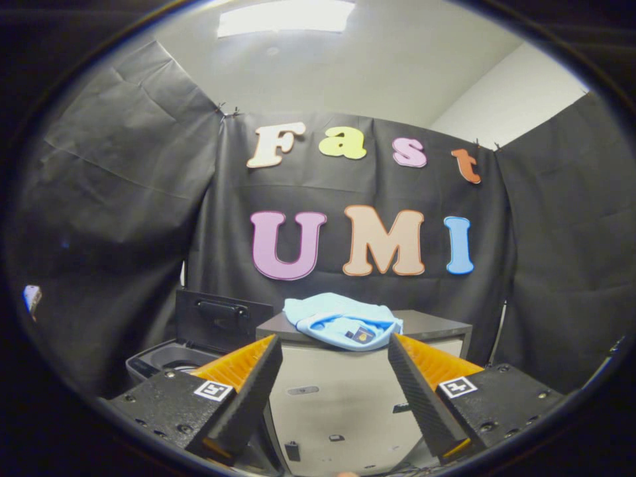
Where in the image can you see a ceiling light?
(285, 16)

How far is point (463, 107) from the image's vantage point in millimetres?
1210

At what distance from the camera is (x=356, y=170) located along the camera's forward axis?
84.8cm

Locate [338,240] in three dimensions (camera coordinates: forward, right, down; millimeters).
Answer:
(782, 75, 9)

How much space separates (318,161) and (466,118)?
145.4cm

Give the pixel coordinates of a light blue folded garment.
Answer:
(341, 320)

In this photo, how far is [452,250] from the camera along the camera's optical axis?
760 millimetres

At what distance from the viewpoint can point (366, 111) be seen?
175.1 cm

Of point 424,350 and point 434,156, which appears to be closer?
point 424,350

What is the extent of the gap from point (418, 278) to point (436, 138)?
838mm

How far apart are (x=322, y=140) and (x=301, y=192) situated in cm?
31.8

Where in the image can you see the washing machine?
(165, 361)

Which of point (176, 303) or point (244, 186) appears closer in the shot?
point (176, 303)

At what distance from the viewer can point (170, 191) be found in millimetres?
643

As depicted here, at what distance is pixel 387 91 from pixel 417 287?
76.47 inches

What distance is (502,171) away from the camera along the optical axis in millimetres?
827

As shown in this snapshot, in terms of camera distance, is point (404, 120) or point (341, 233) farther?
point (404, 120)

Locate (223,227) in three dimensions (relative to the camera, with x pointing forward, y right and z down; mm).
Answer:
(813, -379, -53)

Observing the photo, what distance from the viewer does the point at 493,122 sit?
0.916 metres

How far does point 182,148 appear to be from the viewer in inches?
27.22
